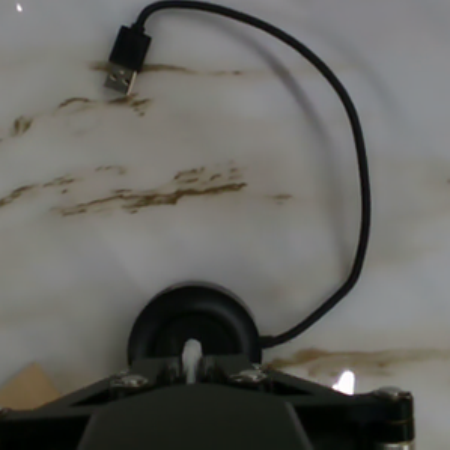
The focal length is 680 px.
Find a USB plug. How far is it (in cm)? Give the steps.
Pixel: (127, 57)
Edges: (116, 89), (138, 27)
Span in the image = √((138 - 116)² + (89 - 27)²) = 66 px
True span ≈ 3.1 cm
Distance = focal length · true span / span in the image = 680 · 3.1 / 66 = 31.9 cm
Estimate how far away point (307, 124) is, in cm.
31.6
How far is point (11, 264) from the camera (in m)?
0.32
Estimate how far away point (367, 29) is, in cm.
31.5
